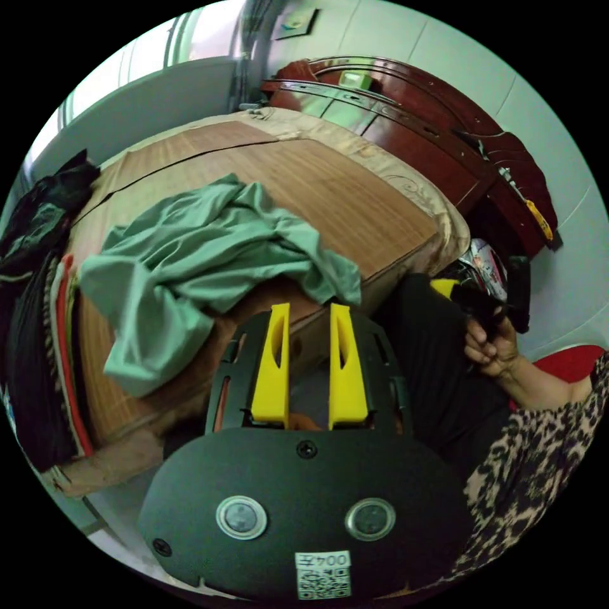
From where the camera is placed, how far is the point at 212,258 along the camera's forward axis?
24.6 centimetres

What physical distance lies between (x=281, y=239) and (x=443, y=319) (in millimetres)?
347

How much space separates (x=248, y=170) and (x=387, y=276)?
52.8cm

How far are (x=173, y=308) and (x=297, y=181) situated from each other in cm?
49.3

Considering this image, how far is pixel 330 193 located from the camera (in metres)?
0.464

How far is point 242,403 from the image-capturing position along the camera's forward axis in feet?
0.207

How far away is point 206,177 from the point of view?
41.2 cm

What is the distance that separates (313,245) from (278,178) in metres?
0.371

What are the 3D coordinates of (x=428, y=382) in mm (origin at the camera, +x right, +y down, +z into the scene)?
(233, 141, 284)

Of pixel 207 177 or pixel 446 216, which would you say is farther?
pixel 446 216

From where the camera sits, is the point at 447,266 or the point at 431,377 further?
the point at 447,266

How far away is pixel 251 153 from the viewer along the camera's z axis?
1.722 ft

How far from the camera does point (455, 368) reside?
25.1 centimetres

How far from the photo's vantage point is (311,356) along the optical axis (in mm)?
334

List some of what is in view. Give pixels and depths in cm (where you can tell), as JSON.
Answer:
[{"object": "bamboo mat", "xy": [330, 184], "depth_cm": 49.2}, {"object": "dark red headboard", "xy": [412, 114]}, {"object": "cyan t-shirt", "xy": [209, 254], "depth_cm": 24.8}]

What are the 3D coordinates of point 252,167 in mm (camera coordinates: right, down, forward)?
(-189, -475, 470)

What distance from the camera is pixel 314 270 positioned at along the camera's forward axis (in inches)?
11.45

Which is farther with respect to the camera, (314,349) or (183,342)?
(314,349)
